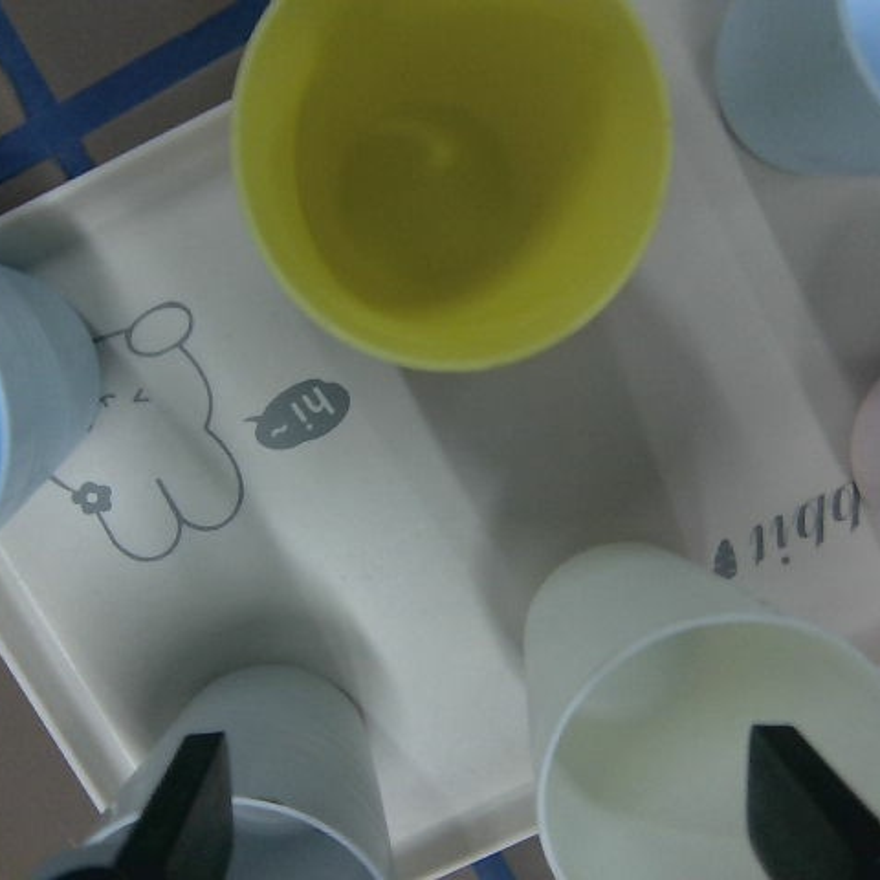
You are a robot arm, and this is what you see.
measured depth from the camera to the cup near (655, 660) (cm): 25.0
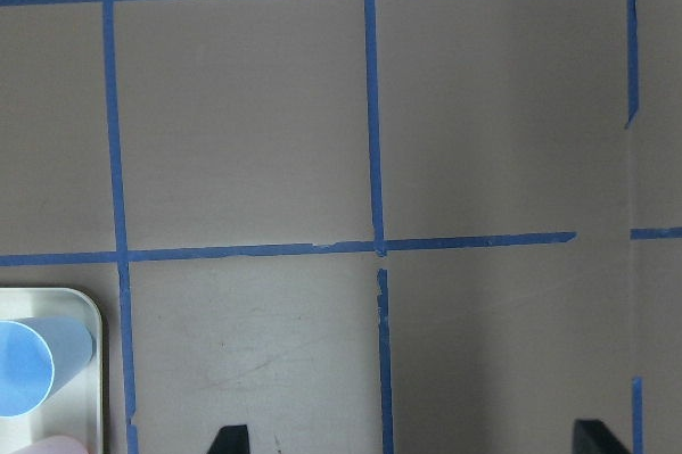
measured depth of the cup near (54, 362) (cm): 42.6
